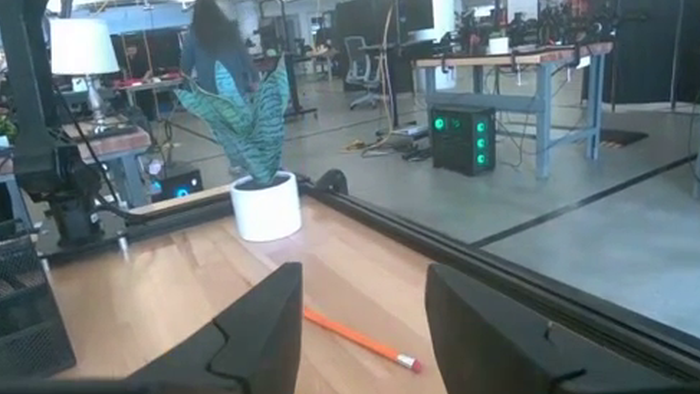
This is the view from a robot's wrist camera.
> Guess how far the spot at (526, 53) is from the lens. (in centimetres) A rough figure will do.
approx. 323 cm
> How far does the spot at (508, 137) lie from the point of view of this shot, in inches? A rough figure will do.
approx. 166 in
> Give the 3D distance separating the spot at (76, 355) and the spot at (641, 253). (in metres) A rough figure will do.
approx. 2.63 m
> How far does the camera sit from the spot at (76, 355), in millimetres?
approx. 435 mm
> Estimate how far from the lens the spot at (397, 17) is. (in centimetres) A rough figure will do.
approx. 443 cm
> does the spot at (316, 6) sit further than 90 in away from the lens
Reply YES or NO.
YES
